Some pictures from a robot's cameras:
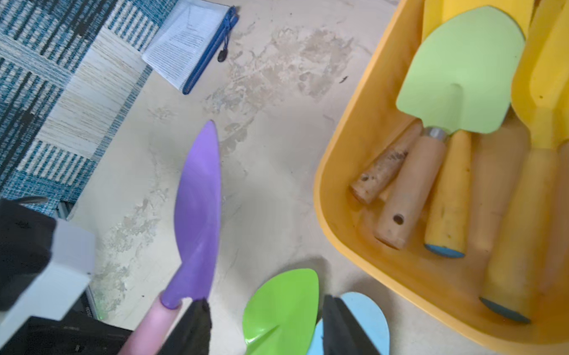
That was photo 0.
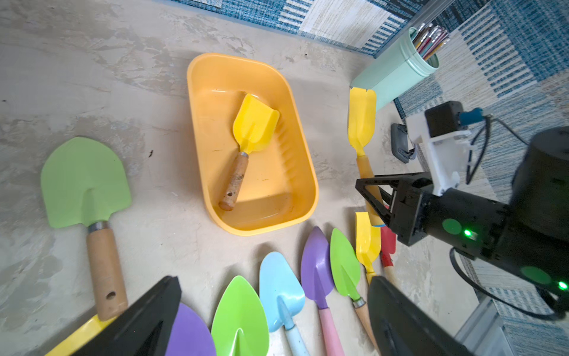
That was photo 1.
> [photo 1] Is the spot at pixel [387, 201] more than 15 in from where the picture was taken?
no
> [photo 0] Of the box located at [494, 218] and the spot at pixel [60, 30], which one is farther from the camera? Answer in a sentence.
Ranking the spot at pixel [60, 30] and the box located at [494, 218] by depth, the farther comes out as the spot at pixel [60, 30].
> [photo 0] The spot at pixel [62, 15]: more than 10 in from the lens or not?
yes
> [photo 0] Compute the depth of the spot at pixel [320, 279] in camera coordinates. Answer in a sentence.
The z-distance from the camera to the spot at pixel [320, 279] is 10.8 in.
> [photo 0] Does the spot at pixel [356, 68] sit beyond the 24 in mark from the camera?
no
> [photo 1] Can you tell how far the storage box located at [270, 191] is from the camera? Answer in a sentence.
The range from the camera to the storage box located at [270, 191] is 12.9 in.
